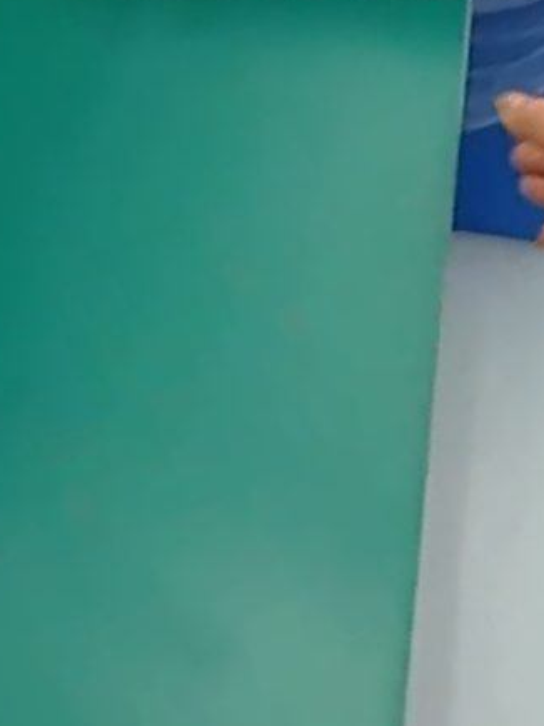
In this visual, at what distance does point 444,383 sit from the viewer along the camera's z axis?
1.05 meters

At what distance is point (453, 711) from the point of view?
1.01 meters

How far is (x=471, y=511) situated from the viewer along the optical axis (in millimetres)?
1036

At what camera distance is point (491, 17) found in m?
1.06

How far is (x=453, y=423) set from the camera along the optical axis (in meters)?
1.06

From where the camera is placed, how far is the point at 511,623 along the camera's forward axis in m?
1.01

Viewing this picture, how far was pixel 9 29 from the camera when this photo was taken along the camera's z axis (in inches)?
24.10

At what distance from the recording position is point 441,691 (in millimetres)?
1023

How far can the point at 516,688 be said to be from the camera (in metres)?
0.99
